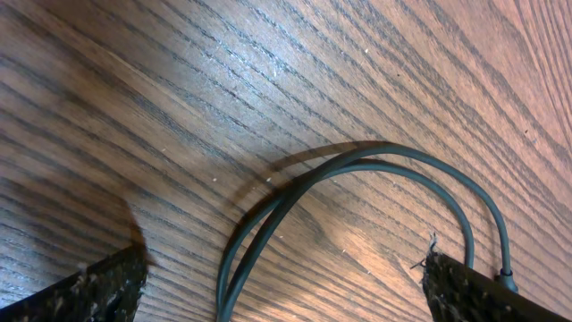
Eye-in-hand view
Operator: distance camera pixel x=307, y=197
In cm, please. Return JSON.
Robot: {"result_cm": 11.5}
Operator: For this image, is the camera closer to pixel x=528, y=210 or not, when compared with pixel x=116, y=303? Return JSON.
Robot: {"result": false}
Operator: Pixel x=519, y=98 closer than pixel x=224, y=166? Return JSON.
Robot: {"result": false}
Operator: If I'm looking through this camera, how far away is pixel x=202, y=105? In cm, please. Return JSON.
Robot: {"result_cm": 8.9}
